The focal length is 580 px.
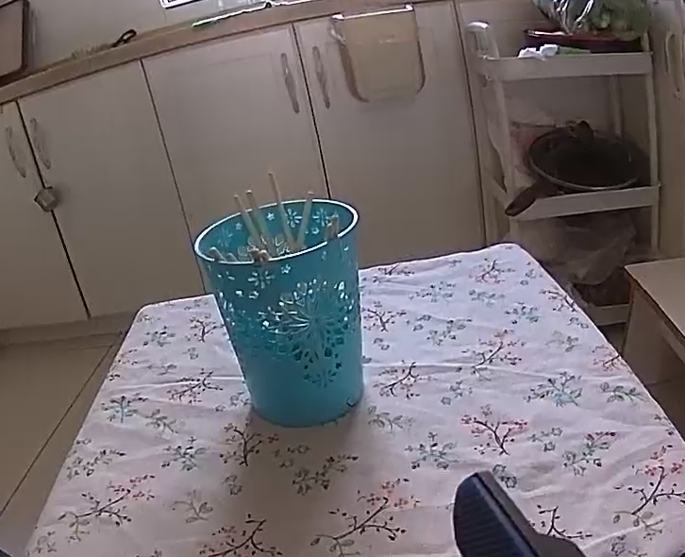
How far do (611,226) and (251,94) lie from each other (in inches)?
34.06

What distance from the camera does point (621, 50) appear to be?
3.218 feet

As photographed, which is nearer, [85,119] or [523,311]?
[523,311]

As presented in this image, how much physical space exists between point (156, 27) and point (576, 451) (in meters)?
1.781

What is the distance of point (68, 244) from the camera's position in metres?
1.448

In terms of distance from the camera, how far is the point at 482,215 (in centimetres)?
139.3

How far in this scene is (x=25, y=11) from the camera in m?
1.608

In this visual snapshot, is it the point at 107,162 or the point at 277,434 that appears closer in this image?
the point at 277,434

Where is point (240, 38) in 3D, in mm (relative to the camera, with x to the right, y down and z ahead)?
(-211, -548, 1226)

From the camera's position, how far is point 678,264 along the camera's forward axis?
95.3 cm

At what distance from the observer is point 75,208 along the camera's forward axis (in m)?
1.401

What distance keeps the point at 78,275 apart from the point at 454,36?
1154mm

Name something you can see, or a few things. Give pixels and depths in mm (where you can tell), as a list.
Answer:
- cup [287,323]: 420 mm
- chopsticks [278,206]

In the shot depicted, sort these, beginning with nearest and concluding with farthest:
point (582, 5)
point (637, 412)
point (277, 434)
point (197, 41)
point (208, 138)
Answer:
point (637, 412) < point (277, 434) < point (582, 5) < point (197, 41) < point (208, 138)

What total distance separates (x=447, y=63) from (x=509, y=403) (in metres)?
0.982

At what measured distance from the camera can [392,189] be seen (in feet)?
4.497

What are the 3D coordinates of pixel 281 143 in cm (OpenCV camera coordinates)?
(-13.5, -31.7, 133.1)

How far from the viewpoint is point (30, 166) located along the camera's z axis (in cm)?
134.8
